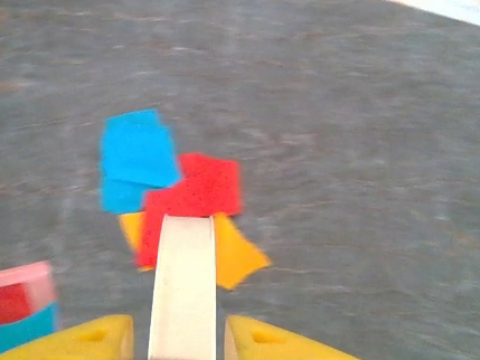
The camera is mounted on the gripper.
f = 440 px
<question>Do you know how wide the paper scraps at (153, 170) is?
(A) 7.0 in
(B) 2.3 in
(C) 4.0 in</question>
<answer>(B)</answer>
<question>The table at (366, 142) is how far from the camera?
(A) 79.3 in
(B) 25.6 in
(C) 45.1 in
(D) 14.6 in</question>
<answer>(D)</answer>
